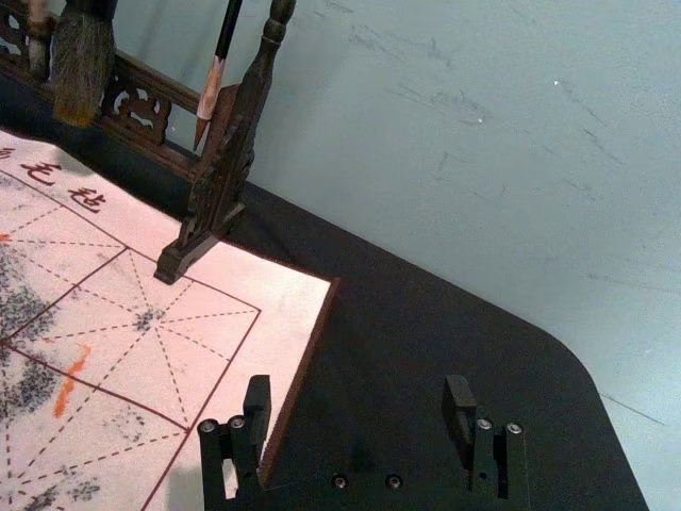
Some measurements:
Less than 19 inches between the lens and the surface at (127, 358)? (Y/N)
Y

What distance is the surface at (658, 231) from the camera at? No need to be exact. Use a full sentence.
Seen from the camera, the surface at (658, 231) lies at a depth of 15 inches.

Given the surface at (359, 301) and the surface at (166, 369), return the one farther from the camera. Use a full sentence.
Measured from the camera, the farther of the surface at (359, 301) and the surface at (166, 369) is the surface at (359, 301).

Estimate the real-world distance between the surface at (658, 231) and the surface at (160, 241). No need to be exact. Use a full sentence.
The actual distance between the surface at (658, 231) and the surface at (160, 241) is close to 17 inches.

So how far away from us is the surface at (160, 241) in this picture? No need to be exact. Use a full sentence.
From where the picture was taken, the surface at (160, 241) is about 12 inches away.

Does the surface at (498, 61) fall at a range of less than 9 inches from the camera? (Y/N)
N

